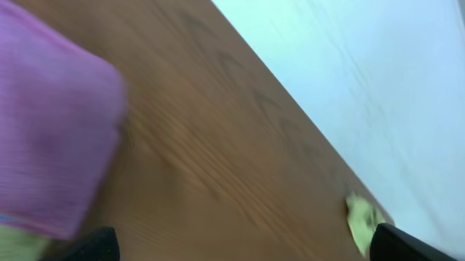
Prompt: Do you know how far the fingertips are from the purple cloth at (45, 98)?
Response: 16.2 cm

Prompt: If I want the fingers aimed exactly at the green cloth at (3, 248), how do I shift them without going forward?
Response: 17.4 cm to the left / 8.9 cm down

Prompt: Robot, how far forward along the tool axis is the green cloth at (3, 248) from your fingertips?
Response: 7.5 cm

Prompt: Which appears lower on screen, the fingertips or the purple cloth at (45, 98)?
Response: the fingertips

